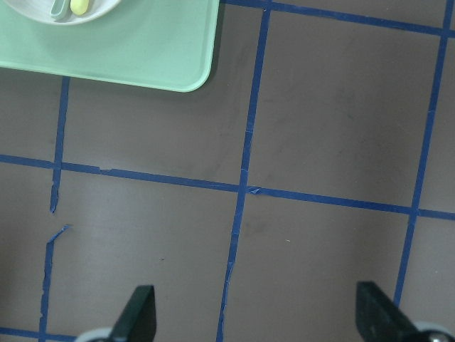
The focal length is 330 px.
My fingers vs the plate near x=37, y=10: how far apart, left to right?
Left: 256 mm
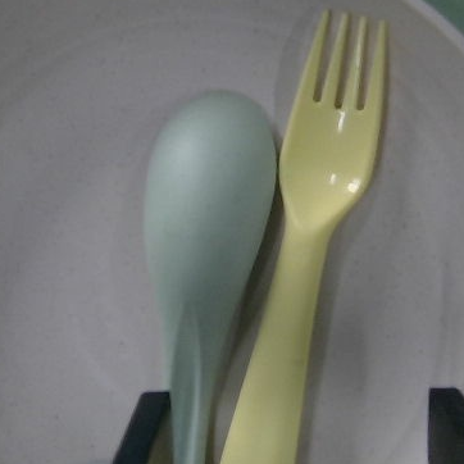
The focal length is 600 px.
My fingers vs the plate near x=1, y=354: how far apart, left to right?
Left: 89 mm
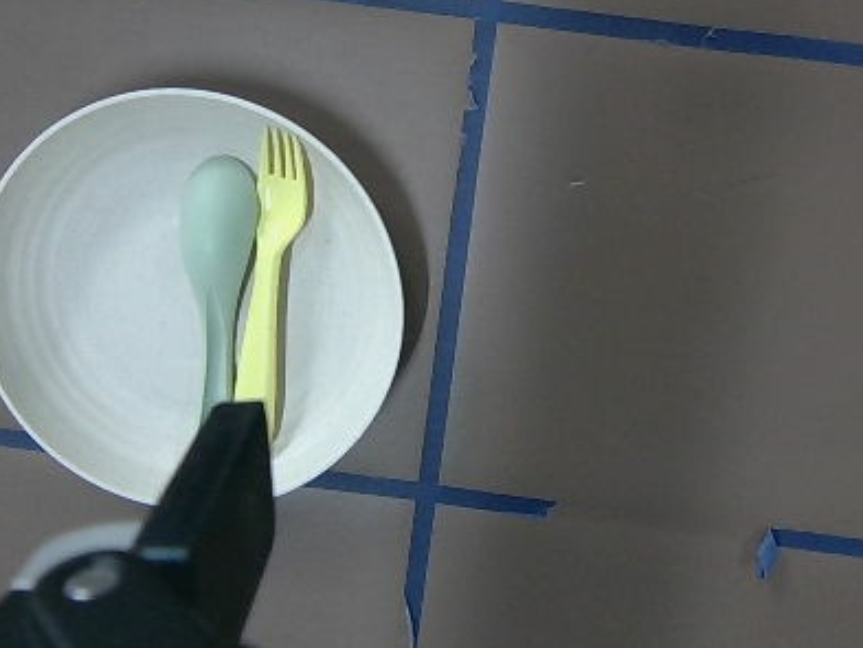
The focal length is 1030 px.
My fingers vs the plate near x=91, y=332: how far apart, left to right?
Left: 216 mm
